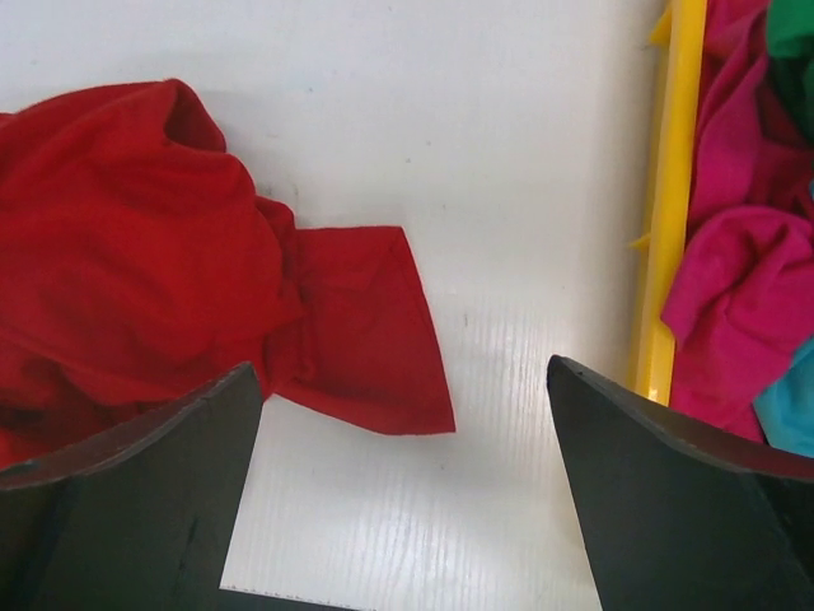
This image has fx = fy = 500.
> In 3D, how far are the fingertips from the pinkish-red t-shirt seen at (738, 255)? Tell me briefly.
From the end effector fingertips to the pinkish-red t-shirt seen at (738, 255) it is 17 centimetres.
